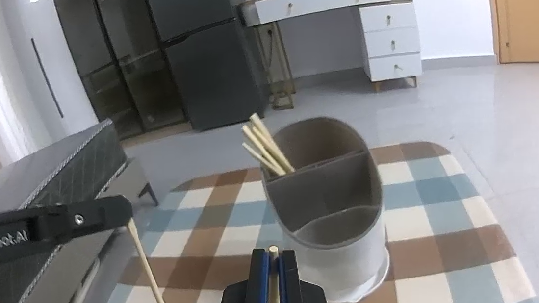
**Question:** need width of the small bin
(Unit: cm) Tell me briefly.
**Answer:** That'd be about 10.3 centimeters.

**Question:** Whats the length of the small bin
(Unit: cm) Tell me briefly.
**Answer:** close to 19.5 centimeters

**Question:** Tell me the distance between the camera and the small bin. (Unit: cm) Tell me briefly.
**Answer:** It's 27.2 centimeters away.

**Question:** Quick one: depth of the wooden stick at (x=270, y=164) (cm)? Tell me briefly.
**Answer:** 29.1 centimeters, roughly.

